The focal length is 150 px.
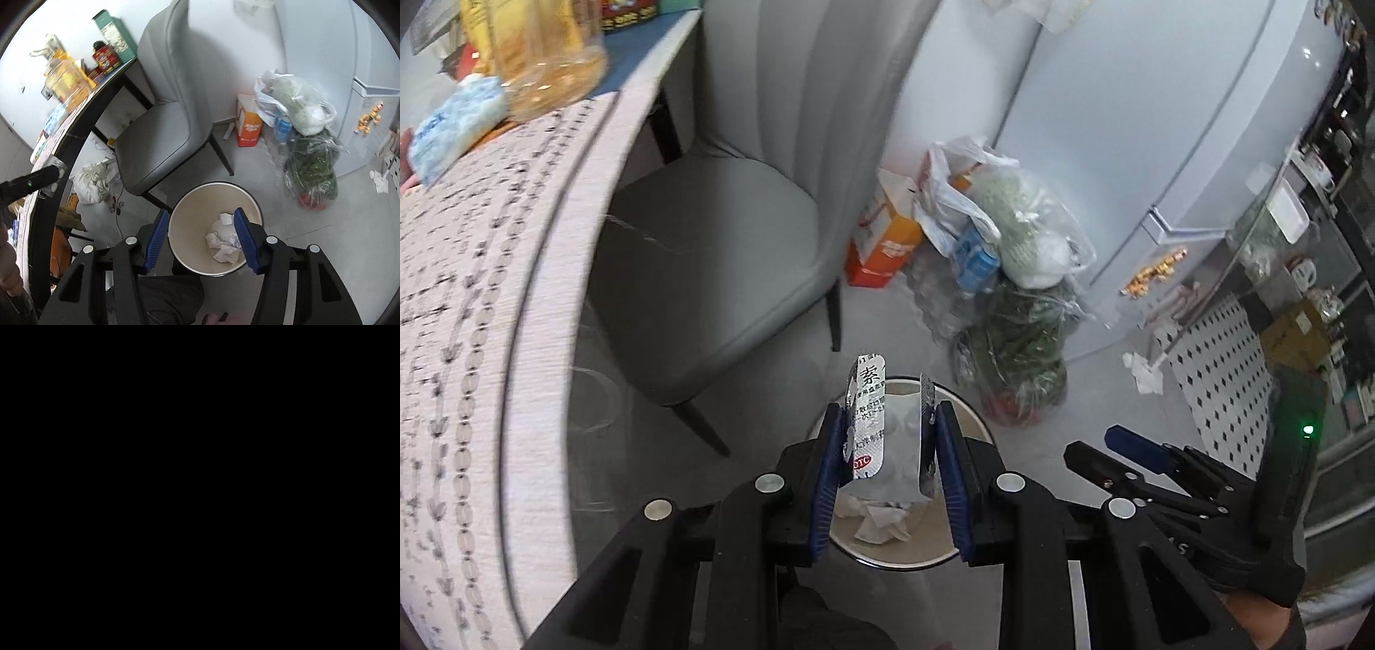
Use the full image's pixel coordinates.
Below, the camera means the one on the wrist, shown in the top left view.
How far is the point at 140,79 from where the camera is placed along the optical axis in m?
0.669

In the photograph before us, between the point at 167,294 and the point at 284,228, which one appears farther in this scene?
the point at 284,228

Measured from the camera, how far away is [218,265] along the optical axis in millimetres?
409

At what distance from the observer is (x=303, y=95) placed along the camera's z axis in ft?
1.405

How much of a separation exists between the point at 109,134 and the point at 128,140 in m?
0.558

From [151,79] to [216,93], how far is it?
0.392 metres

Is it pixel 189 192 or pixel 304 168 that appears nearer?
pixel 189 192

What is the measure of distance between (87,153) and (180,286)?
1.431m

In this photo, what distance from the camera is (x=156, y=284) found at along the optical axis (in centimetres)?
27.8

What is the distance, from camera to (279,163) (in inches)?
29.04

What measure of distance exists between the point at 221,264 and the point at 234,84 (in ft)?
2.908

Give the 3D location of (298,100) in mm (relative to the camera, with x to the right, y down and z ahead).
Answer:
(365, -264, 442)

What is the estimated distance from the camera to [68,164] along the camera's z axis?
0.231m

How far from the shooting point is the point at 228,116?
0.980m

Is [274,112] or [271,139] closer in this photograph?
[274,112]

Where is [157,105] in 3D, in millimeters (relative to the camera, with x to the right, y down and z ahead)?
(-226, -349, 737)

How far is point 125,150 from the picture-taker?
62.5cm

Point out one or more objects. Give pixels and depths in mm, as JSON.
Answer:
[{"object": "round beige bin", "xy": [190, 215], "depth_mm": 459}]
